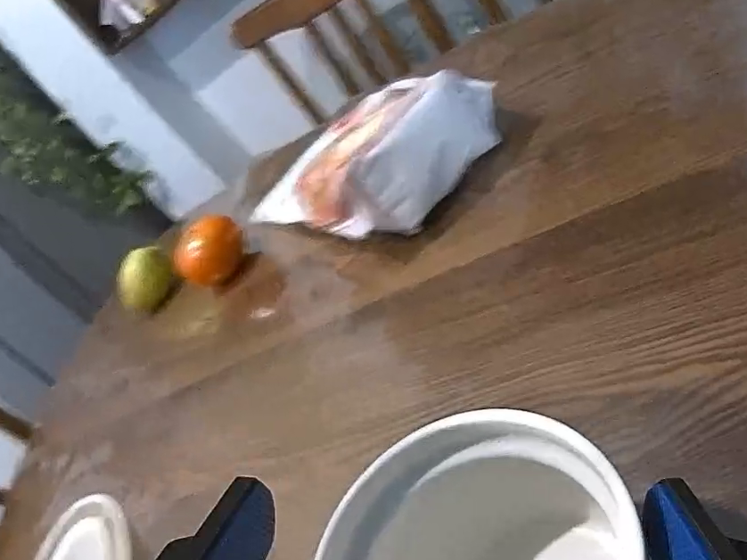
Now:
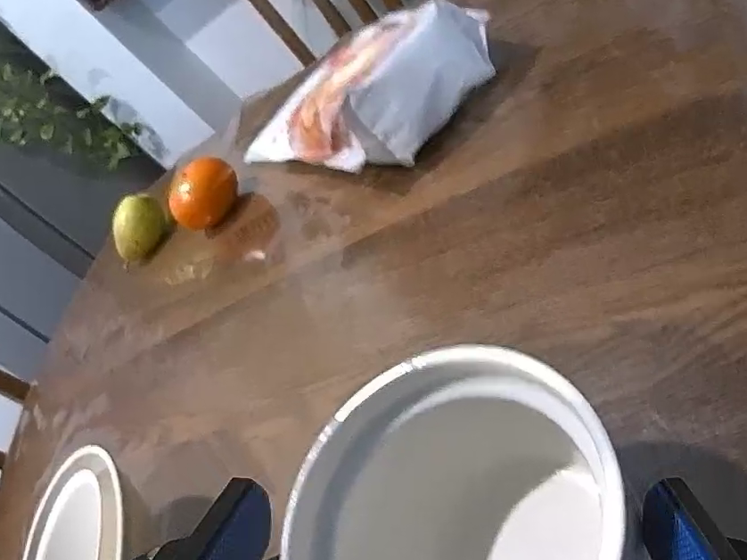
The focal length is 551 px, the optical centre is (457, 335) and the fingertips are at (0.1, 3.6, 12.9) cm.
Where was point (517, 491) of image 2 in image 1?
[534, 548]
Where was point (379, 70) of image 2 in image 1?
[385, 140]
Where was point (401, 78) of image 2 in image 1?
[406, 150]
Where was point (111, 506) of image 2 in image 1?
[115, 554]
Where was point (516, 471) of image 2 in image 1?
[533, 529]
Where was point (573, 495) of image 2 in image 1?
[590, 550]
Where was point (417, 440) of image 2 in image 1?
[439, 500]
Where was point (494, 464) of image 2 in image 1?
[511, 523]
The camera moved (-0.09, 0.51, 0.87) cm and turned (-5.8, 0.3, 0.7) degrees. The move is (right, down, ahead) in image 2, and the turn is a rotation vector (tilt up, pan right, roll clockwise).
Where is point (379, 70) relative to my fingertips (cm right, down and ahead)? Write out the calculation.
Same point in image 1: (385, 140)
Lens distortion: too large to triangulate
Depth by eye ≈ 25.4 cm
Right of the camera ≈ -3.9 cm
Down from the camera ≈ -13.4 cm
Offset = (right, down, depth) - fingertips = (-3.9, -13.4, 25.4) - (0.1, 3.6, 12.9) = (-4.0, -17.0, 12.5) cm
Between the fingers? no
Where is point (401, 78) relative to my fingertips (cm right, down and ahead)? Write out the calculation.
Same point in image 1: (406, 150)
Lens distortion: too large to triangulate
Depth by eye ≈ 26.1 cm
Right of the camera ≈ -2.9 cm
Down from the camera ≈ -13.2 cm
Offset = (right, down, depth) - fingertips = (-2.9, -13.2, 26.1) - (0.1, 3.6, 12.9) = (-3.0, -16.8, 13.2) cm
Between the fingers? no
